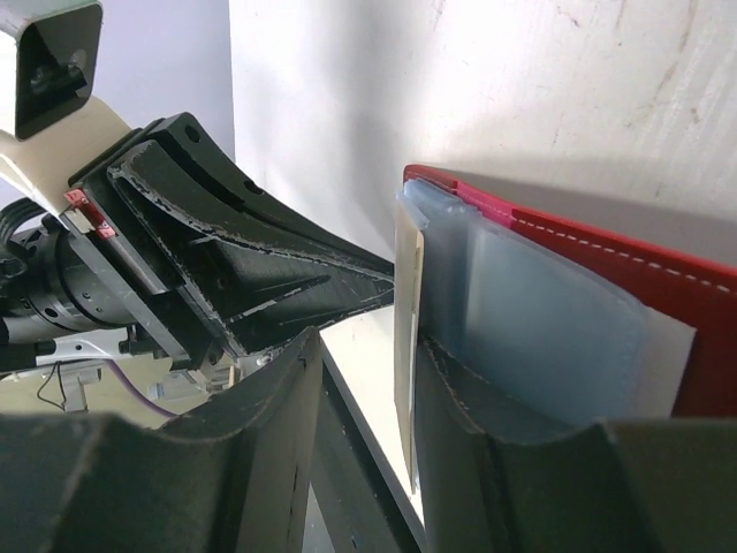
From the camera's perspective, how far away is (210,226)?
0.169 m

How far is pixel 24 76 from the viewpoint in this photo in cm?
13.7

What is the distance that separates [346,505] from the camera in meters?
0.331

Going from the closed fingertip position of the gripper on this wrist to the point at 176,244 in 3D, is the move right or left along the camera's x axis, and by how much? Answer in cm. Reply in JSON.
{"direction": "left", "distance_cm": 7.4}

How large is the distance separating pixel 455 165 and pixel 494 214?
4.6cm

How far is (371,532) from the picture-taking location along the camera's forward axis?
11.41 inches

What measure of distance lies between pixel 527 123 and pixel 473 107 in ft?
0.090

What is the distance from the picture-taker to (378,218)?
232 mm

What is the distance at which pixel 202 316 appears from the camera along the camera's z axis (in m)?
0.196

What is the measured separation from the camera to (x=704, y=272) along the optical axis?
0.083 meters

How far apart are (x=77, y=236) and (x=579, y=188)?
0.167 meters

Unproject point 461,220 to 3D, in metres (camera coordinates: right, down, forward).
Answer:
(0.026, -0.018, 0.130)

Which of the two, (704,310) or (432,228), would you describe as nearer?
(704,310)

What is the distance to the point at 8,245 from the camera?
0.198 m

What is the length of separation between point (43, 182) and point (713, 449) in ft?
0.623

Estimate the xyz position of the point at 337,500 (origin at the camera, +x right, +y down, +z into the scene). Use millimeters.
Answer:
(-25, 171, 351)

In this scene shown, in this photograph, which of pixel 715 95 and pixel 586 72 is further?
pixel 586 72

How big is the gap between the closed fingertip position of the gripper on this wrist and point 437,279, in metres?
0.031

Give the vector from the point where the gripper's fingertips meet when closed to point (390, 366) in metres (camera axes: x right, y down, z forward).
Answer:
(0.013, 0.028, 0.091)

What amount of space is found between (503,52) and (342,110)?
0.138 meters

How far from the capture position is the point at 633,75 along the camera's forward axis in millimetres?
100

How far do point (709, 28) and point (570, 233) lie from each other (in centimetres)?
4.6

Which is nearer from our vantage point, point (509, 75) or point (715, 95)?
point (715, 95)

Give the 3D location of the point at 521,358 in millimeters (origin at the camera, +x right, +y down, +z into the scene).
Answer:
(38, 19, 113)

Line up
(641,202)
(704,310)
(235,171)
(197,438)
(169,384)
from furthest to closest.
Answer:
(169,384) → (235,171) → (641,202) → (704,310) → (197,438)

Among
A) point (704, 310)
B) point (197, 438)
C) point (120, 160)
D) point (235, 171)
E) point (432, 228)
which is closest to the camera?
point (197, 438)

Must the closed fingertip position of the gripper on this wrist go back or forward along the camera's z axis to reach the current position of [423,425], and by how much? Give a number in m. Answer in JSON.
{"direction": "back", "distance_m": 0.035}
